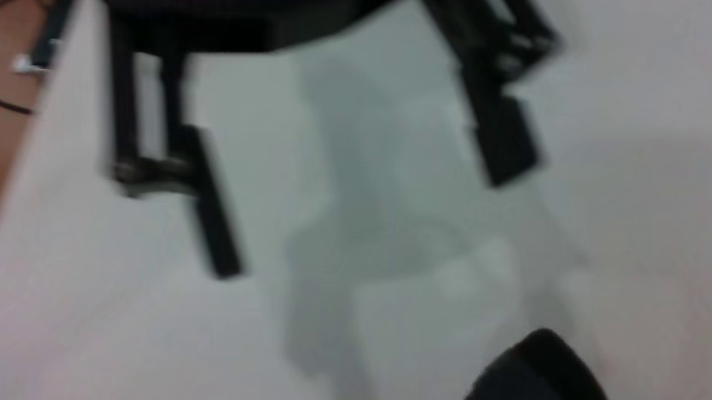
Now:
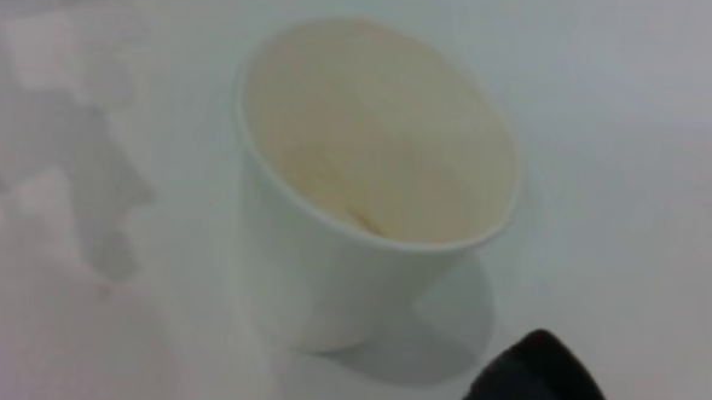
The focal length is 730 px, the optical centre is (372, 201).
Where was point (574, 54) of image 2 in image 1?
out of view
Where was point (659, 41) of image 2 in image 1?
out of view
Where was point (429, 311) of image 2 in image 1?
out of view
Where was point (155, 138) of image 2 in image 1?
[597, 193]
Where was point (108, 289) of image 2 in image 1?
[586, 343]
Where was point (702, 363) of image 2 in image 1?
out of view
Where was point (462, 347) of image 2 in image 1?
out of view
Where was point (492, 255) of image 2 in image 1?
out of view
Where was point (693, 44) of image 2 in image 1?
out of view
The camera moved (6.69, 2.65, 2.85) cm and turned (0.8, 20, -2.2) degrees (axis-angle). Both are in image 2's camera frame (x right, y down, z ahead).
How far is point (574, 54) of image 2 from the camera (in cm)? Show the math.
Same point in image 1: out of view, so can't triangulate
Depth ≈ 38.3 cm
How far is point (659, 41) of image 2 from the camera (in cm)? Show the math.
Same point in image 1: out of view, so can't triangulate
Depth ≈ 41.1 cm
